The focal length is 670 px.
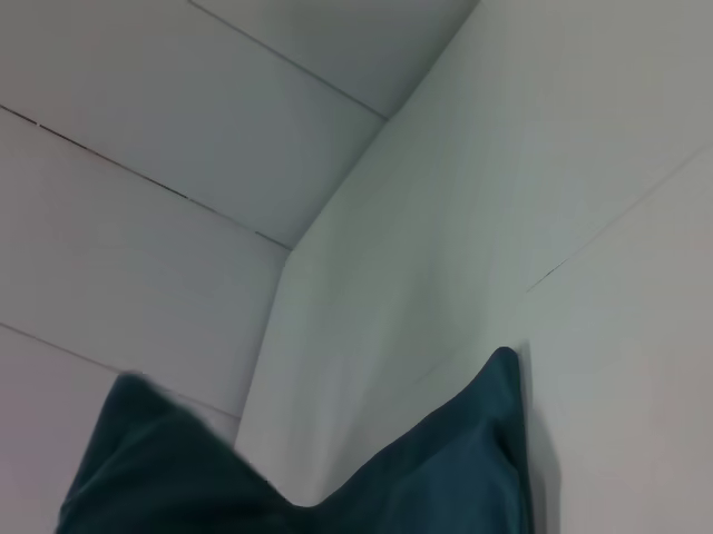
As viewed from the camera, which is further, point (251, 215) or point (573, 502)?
point (251, 215)

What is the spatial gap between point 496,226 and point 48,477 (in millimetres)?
700

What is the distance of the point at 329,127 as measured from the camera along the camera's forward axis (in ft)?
3.652

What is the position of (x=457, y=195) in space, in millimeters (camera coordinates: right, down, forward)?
(94, -75, 674)

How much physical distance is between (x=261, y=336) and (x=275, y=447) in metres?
0.365

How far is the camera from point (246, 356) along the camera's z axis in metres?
1.150

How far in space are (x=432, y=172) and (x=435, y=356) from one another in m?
0.282

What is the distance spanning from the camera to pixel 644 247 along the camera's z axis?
38.3 centimetres

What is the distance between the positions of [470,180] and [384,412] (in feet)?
0.782

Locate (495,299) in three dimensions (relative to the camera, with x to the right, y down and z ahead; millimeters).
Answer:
(100, 23, 510)

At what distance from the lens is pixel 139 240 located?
1.160 meters

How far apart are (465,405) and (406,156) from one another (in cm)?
49.8

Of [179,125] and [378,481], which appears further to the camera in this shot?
[179,125]

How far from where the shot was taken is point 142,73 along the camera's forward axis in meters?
1.082

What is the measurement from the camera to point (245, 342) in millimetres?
1164

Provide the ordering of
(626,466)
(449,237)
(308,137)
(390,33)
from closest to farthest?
(626,466), (449,237), (390,33), (308,137)

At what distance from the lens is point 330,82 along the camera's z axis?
3.470ft

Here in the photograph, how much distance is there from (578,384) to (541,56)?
0.373 m

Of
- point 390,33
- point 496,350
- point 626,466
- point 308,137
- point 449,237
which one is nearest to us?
point 626,466

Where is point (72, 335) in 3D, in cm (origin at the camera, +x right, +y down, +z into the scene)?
(-43.4, 9.8, 102.0)

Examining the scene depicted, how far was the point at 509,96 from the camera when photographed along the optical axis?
667mm

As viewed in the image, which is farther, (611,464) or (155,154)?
(155,154)

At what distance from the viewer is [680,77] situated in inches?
16.79
